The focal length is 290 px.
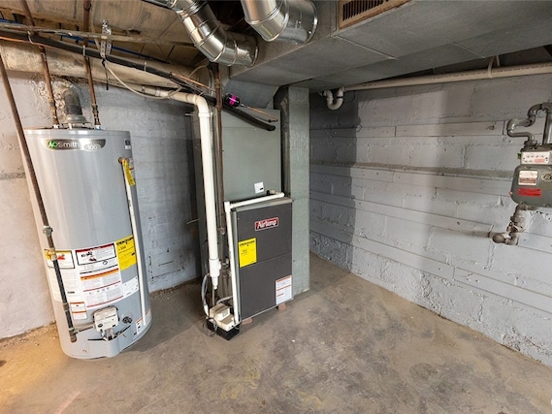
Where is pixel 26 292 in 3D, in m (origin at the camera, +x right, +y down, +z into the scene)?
(-1.68, 0.57, 1.96)

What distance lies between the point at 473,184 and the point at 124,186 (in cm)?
221

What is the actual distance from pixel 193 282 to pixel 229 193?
1.19m

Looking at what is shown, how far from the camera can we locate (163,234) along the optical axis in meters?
2.52

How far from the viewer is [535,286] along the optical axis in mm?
1715

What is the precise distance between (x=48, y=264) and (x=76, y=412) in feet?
2.55

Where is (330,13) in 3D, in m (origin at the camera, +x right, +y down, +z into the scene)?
(0.22, -0.78, 1.15)

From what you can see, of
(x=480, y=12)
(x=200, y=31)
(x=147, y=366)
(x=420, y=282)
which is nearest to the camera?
(x=480, y=12)

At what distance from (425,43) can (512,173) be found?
106 centimetres

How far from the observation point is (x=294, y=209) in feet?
7.72

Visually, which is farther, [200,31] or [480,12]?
[200,31]

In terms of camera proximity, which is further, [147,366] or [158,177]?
[158,177]

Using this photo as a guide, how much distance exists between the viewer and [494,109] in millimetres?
1769

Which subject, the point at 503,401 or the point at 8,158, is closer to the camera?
the point at 503,401

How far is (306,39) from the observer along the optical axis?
1235 millimetres

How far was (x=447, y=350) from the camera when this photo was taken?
6.10 ft

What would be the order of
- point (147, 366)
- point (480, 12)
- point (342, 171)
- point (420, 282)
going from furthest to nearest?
point (342, 171) → point (420, 282) → point (147, 366) → point (480, 12)

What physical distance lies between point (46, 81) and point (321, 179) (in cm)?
238

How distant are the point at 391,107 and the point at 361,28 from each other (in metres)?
1.38

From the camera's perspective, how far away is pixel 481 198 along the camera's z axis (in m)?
1.87

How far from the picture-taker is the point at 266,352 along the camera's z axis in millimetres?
1872

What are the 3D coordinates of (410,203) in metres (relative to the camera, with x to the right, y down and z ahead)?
(1.08, -0.03, 2.30)

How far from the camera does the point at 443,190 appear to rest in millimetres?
2077
